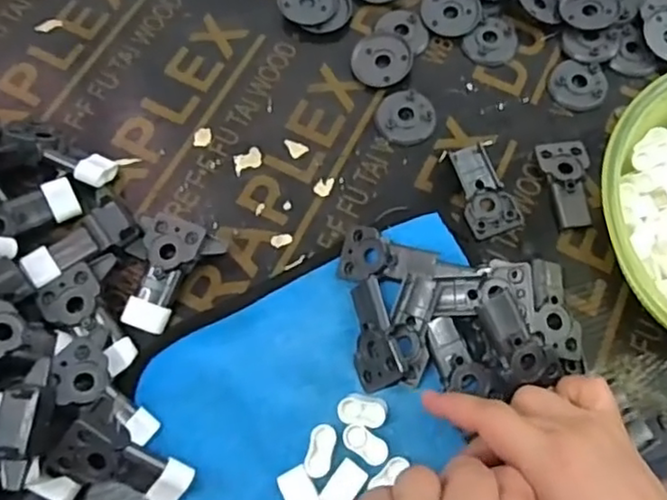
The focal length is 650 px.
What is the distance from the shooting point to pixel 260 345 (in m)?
0.382

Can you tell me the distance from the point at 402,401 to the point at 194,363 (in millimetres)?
118

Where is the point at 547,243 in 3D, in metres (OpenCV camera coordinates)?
(0.136, -0.005, 0.397)

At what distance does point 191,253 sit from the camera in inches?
15.25

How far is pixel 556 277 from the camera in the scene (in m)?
0.381

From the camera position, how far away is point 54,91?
45.6cm

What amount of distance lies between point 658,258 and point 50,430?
33.9 centimetres

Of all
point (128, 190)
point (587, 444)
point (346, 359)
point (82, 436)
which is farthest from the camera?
point (128, 190)

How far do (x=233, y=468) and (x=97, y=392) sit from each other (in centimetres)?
8.2

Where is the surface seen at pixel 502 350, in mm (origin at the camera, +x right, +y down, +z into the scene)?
(93, 53, 350)

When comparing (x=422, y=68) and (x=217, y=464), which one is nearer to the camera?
(x=217, y=464)

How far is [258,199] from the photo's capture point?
423 millimetres

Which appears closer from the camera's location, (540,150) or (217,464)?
(217,464)

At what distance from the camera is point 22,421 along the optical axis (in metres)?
0.325

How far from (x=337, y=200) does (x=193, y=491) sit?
18.4 cm

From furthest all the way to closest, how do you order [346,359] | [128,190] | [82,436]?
[128,190] > [346,359] > [82,436]

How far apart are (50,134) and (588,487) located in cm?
36.6

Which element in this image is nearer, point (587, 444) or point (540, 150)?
point (587, 444)

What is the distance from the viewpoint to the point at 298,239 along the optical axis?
41.2 cm

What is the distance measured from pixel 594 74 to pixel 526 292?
17.6 centimetres

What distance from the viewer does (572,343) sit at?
0.365 meters

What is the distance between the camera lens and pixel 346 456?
0.358 m

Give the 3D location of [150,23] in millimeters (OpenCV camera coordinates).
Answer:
(-133, -168, 473)
